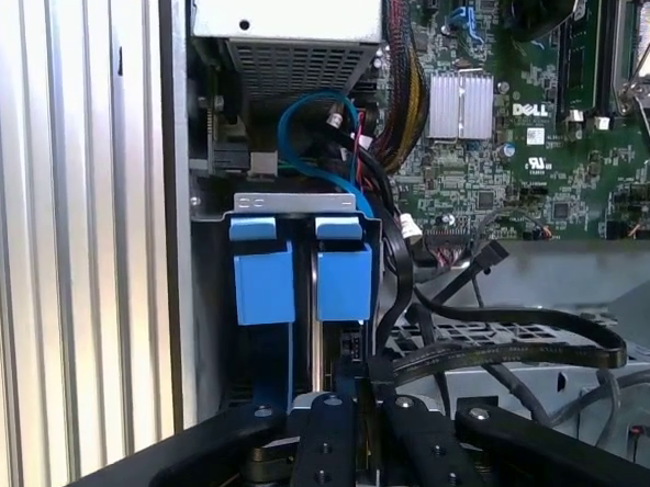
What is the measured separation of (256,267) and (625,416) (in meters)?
0.193

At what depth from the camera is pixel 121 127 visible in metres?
0.293

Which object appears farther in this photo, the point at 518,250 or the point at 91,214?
the point at 518,250

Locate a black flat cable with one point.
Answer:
[501, 358]

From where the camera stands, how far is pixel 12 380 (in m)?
0.301

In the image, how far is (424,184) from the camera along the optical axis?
0.298 meters

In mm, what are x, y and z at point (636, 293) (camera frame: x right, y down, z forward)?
(198, 32, 274)

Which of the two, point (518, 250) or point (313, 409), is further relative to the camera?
point (518, 250)

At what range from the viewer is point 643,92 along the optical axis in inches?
11.92

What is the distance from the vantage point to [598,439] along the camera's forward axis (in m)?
0.227

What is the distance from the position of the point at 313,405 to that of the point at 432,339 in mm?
129

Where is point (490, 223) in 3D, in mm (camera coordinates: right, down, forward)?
(117, -14, 307)

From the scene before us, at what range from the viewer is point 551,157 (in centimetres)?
30.6

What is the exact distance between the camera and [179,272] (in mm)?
143

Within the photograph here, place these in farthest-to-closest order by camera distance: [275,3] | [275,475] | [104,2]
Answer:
[104,2] → [275,3] → [275,475]

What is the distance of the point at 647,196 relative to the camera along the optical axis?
0.995ft

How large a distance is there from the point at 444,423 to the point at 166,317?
247mm

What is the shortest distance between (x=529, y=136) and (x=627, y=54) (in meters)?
0.092
